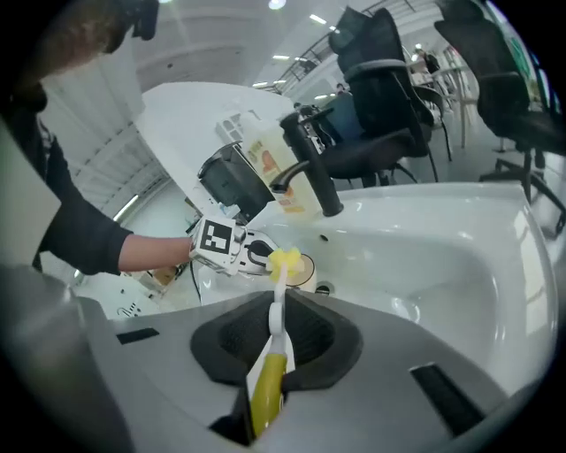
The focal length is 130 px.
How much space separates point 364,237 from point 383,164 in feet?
1.184

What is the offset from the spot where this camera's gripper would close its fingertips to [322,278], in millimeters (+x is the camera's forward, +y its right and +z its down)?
(215, 111, 81)

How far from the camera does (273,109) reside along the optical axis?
2.985 metres

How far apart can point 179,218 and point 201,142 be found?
9.769 ft

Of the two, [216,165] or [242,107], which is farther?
[242,107]

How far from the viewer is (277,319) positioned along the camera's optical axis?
89 mm

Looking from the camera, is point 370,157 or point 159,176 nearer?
point 370,157

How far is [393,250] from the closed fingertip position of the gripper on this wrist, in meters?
0.187

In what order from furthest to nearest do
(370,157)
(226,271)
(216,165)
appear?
(216,165), (370,157), (226,271)

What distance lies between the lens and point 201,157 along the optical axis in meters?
2.181

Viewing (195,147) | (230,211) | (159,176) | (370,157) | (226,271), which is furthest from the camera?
(159,176)

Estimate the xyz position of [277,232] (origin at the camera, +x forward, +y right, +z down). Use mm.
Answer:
(430, -13, 21)

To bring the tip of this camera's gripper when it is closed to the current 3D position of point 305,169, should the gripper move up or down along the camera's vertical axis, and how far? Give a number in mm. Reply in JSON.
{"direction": "up", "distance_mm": 152}

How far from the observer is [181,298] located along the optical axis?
2.059 m

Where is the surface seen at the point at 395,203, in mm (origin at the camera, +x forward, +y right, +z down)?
(188, 197, -39)

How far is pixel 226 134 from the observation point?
2.277 metres

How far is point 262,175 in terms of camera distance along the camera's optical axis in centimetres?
30.9

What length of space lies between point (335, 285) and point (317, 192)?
0.217 meters

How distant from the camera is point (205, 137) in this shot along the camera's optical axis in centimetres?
219.1

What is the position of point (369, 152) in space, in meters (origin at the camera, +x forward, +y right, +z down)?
(0.389, 0.309, -0.257)

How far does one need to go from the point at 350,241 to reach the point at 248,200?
1.424m

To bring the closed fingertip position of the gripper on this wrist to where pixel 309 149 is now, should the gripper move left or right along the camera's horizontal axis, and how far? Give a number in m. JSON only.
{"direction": "right", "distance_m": 0.057}

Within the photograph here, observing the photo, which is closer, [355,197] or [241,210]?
[355,197]

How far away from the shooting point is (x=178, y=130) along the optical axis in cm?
182.8

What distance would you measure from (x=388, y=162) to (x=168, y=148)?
7.094ft

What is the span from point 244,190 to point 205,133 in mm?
1987

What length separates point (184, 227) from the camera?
4036 mm
